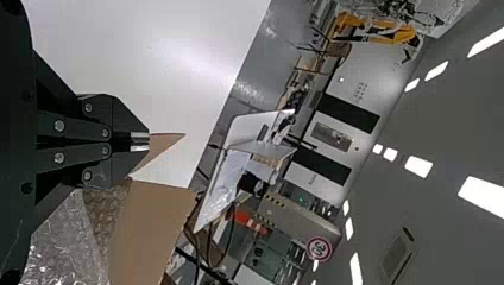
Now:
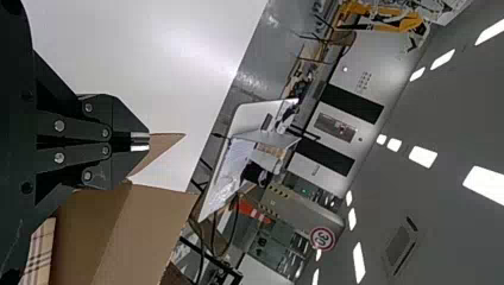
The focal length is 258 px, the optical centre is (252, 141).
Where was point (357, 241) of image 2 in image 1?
[354, 251]
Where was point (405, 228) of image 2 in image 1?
[402, 238]
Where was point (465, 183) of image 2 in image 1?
[460, 193]
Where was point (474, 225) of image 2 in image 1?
[470, 235]
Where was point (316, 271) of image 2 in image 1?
[313, 282]
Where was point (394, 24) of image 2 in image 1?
[388, 36]
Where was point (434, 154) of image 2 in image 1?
[429, 164]
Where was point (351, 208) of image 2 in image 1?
[348, 218]
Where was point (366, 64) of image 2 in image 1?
[362, 75]
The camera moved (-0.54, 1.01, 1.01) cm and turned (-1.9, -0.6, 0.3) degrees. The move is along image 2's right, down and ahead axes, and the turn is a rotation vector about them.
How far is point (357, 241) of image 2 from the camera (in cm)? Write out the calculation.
Same point in image 1: (354, 251)
Lens distortion: small
Without the rotation = (354, 251) rotated by (1.9, 0.6, -0.3) degrees = (356, 241)
Disparity in x = 356 - 357 = -1 px, too small to triangulate
Estimated depth ≈ 582.4 cm
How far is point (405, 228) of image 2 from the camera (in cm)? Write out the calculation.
Same point in image 1: (402, 238)
Lens distortion: small
Without the rotation = (402, 238) rotated by (1.9, 0.6, -0.3) degrees = (404, 228)
Disparity in x = 404 - 405 = -1 px, too small to triangulate
Estimated depth ≈ 382.1 cm
